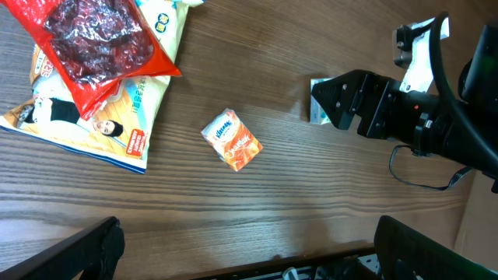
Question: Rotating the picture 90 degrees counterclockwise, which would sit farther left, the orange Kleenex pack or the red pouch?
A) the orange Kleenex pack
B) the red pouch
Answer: B) the red pouch

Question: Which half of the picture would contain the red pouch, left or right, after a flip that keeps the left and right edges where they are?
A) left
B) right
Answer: A) left

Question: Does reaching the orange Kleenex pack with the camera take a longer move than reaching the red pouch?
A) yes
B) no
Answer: A) yes

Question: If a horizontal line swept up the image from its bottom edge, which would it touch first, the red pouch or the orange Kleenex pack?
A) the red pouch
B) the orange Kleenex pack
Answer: B) the orange Kleenex pack

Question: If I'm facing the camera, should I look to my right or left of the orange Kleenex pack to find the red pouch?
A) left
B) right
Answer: B) right

